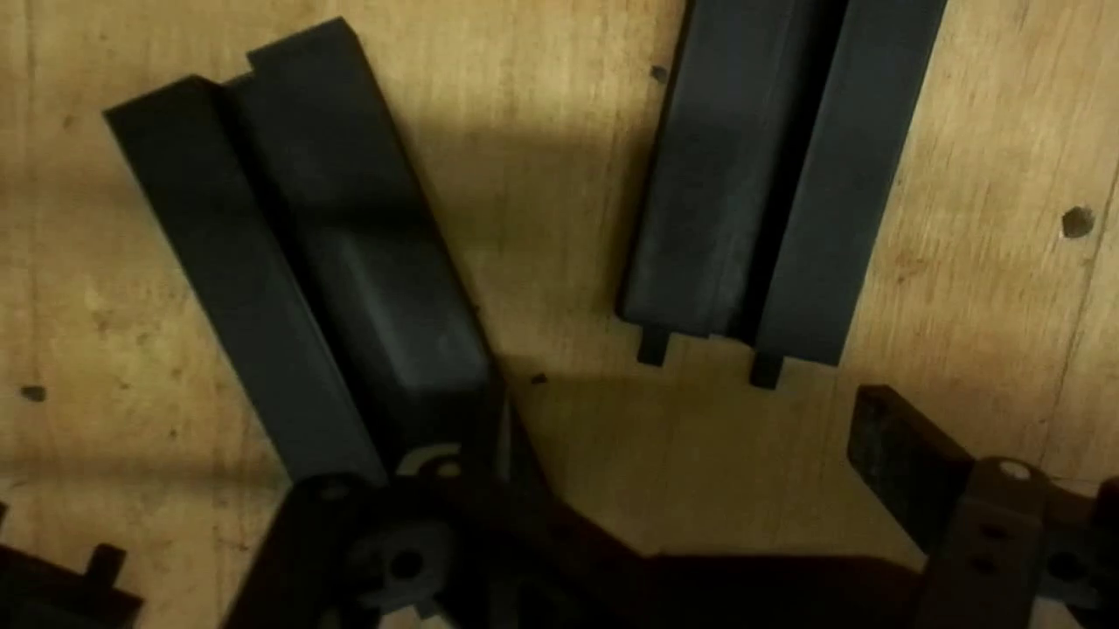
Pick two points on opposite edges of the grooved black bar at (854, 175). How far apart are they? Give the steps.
Real size ~ 2.4 cm
Edge pixels: (804, 161), (890, 186)
Apparent size = sqrt((890 - 804)**2 + (186 - 161)**2) = 90 px
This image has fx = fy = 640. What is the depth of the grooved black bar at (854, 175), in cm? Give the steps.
Distance = focal length * real size / apparent size = 640 * 2.4 / 90 = 17.1 cm
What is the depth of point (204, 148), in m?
0.16
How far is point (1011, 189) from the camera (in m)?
0.19
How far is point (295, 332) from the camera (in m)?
0.17
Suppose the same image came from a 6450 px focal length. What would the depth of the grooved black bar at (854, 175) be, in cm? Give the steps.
Distance = focal length * real size / apparent size = 6450 * 2.4 / 90 = 172.0 cm
